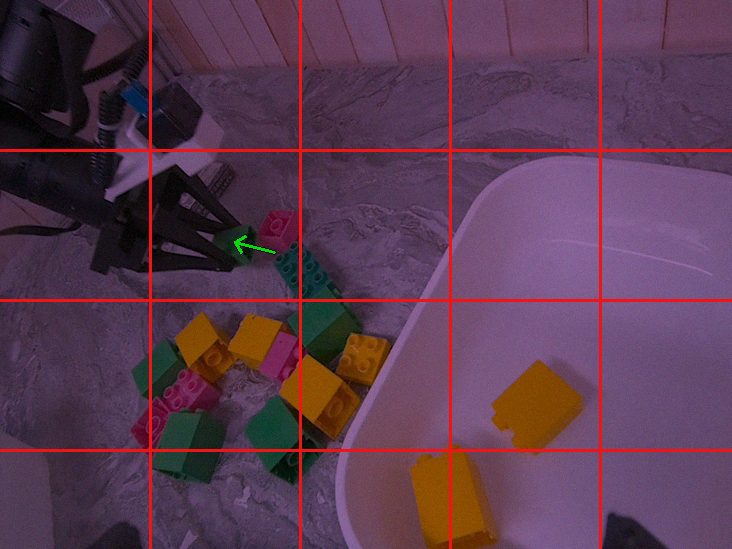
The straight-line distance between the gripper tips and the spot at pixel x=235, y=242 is 0.349 m.
